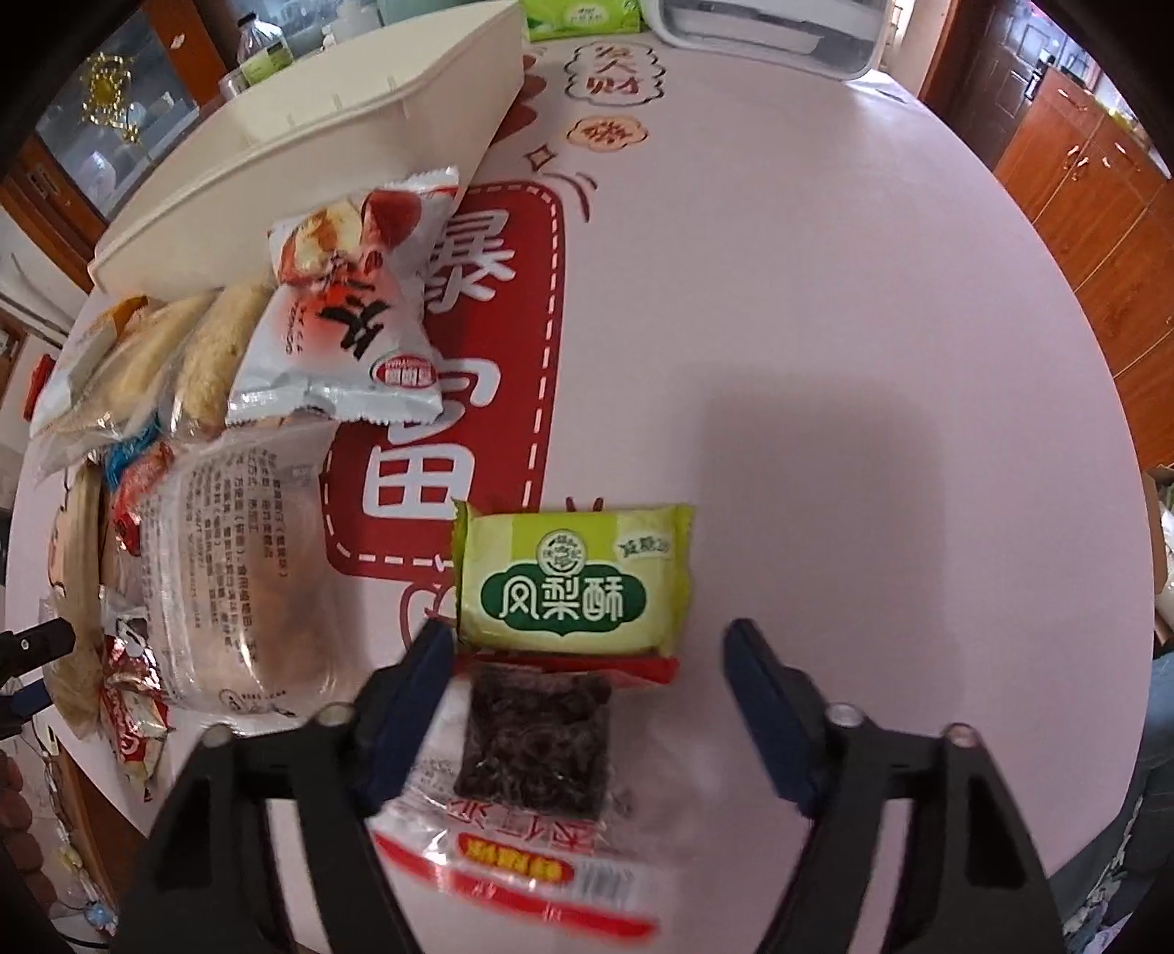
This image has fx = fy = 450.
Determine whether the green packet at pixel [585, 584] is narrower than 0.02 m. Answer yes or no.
no
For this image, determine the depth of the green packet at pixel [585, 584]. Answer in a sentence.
I'd say 0.120 m.
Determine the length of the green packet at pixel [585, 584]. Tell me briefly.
0.066 m or so.
